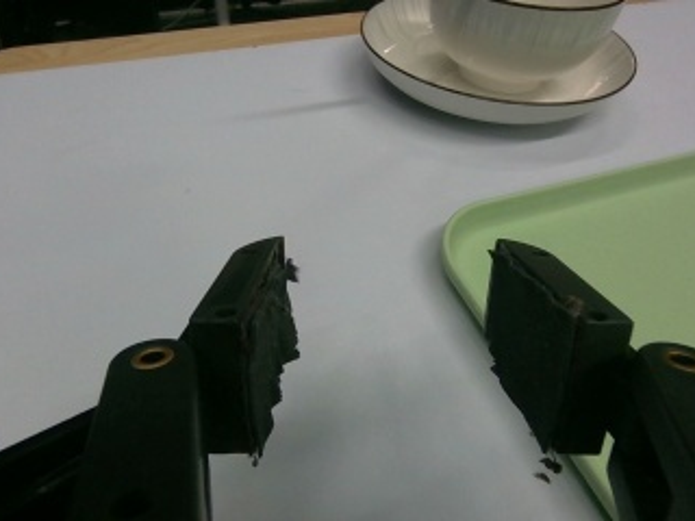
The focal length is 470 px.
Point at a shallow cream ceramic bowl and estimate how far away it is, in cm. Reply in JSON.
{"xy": [513, 42], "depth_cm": 26.0}
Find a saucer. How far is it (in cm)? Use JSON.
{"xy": [439, 87], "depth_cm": 26.1}
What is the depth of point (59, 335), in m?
0.18
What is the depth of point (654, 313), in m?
0.19
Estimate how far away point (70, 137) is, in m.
0.27
